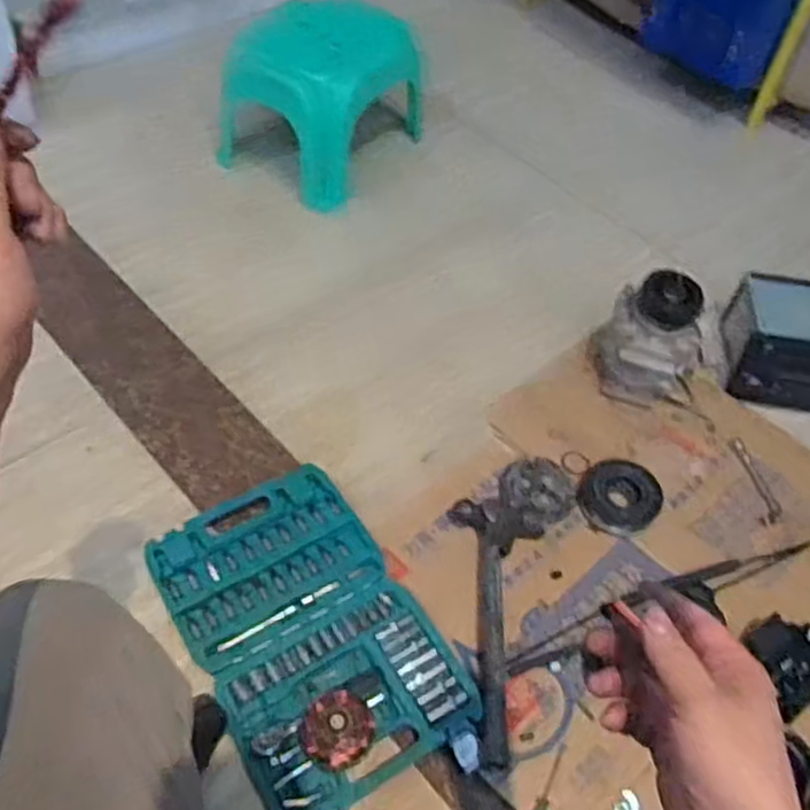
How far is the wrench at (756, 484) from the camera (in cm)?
116.0
